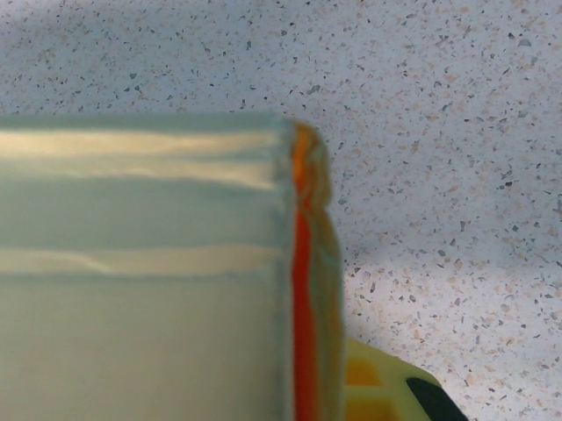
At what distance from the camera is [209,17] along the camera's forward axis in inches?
7.80

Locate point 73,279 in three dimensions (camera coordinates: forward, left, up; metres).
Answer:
(0.137, 0.084, -0.026)

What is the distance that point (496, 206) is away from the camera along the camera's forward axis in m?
0.154

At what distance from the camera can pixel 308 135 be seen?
0.176 meters

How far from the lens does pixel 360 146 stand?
0.558ft

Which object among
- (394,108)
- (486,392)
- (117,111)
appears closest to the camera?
(486,392)

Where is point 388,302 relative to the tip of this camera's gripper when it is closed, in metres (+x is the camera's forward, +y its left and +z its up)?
(0.064, -0.047, -0.006)

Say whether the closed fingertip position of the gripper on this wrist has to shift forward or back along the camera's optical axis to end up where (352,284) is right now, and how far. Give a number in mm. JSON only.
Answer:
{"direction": "forward", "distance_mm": 69}

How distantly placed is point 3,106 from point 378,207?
0.241 meters

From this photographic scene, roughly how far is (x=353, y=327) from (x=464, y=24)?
158 mm

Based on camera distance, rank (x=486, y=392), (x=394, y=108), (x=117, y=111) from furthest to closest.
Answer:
(x=117, y=111) → (x=394, y=108) → (x=486, y=392)

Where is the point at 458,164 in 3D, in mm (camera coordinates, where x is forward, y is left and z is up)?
(160, -83, 23)

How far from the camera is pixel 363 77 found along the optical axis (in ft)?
0.573

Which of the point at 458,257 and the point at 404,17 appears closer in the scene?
the point at 458,257

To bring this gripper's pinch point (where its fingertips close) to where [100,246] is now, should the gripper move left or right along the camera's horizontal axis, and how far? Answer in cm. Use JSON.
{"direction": "left", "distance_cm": 7.9}

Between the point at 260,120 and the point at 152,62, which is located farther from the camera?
the point at 152,62

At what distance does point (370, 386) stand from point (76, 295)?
0.119m

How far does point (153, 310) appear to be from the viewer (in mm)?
130

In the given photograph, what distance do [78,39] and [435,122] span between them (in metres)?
0.219

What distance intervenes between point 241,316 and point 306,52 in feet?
0.456

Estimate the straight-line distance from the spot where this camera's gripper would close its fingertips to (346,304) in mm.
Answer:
74

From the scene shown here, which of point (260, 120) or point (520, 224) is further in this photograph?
point (260, 120)

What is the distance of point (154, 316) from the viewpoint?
0.421 ft

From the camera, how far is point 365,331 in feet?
0.517

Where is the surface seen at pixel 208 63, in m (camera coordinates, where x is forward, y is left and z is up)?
(0.194, 0.042, 0.085)

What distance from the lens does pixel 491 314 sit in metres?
0.148

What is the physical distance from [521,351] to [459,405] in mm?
35
